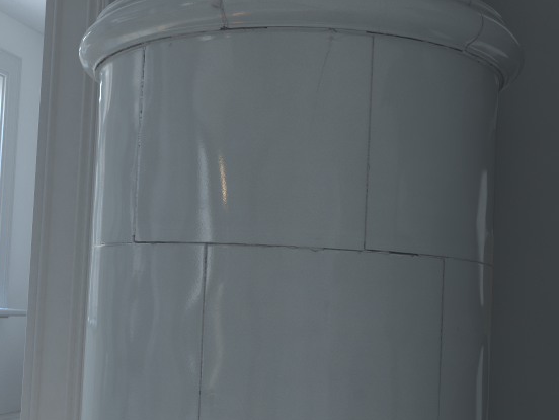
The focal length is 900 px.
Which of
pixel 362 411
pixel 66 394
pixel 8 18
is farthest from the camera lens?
pixel 8 18

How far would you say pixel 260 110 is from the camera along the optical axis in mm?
1307

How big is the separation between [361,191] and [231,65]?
26cm

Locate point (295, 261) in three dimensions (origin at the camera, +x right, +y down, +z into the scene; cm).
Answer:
(2, 7, 128)

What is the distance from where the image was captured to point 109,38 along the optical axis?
143cm

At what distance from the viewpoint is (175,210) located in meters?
1.33

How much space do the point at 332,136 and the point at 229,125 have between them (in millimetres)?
150

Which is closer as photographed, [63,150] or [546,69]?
[546,69]

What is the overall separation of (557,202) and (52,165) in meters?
1.09

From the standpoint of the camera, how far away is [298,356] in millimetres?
1267

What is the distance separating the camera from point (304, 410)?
49.6 inches

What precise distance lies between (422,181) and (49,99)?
3.47ft

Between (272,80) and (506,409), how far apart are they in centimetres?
86

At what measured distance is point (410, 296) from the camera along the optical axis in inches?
52.2

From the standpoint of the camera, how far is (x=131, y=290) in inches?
53.9

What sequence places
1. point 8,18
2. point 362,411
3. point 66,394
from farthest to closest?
point 8,18, point 66,394, point 362,411

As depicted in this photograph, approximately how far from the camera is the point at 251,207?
50.9 inches

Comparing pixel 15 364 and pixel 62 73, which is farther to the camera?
pixel 15 364

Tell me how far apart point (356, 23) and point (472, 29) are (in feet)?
0.61

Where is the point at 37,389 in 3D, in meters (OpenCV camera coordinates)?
(-0.55, 0.41, 1.99)

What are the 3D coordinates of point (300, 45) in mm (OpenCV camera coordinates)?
(28, -236, 1315)

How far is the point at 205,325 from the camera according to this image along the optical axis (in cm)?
129

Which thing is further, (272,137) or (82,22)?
(82,22)
